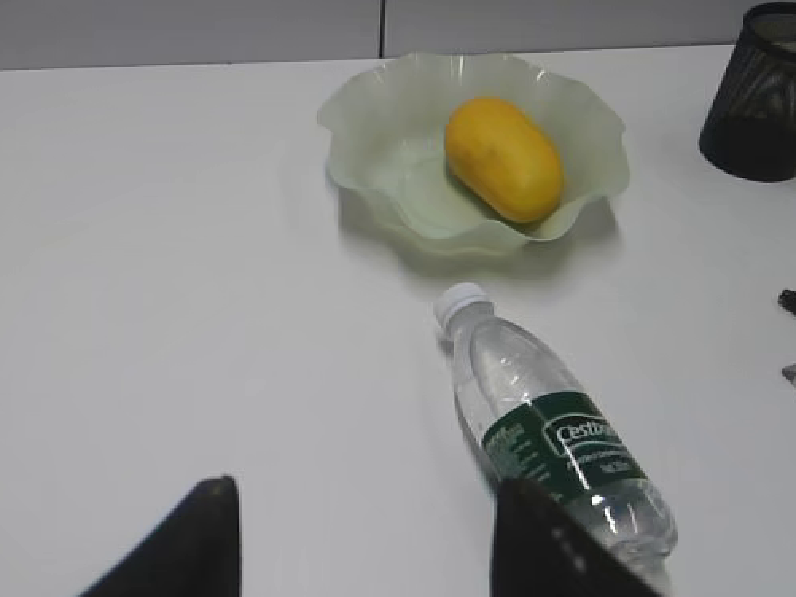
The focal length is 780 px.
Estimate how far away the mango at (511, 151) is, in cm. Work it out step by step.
Actual span ≈ 5.9 cm
Endpoints: (474, 189), (537, 126)
Apparent span = √((537 - 474)² + (189 - 126)²) = 89 px
Distance from the camera = focal length · actual span / apparent span = 780 · 5.9 / 89 = 51.7 cm
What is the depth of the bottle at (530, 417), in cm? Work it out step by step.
Actual span ≈ 17.8 cm
Endpoints: (441, 296), (643, 571)
Apparent span = √((643 - 441)² + (571 - 296)²) = 341 px
Distance from the camera = focal length · actual span / apparent span = 780 · 17.8 / 341 = 40.7 cm
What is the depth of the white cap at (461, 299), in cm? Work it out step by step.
Actual span ≈ 3.0 cm
Endpoints: (436, 316), (480, 288)
Apparent span = √((480 - 436)² + (316 - 288)²) = 52 px
Distance from the camera = focal length · actual span / apparent span = 780 · 3.0 / 52 = 45.0 cm
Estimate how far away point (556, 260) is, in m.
0.518
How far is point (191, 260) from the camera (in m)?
0.515
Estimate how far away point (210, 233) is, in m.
0.533
